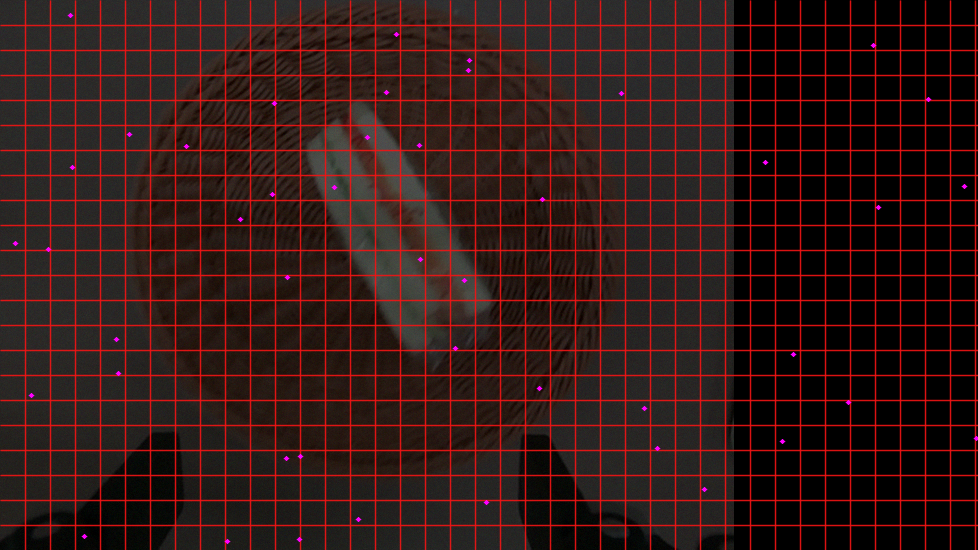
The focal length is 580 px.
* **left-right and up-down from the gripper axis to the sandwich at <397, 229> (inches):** right: 0.5; up: 1.8
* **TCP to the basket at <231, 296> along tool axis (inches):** 9.2
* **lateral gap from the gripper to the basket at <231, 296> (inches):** left: 4.0
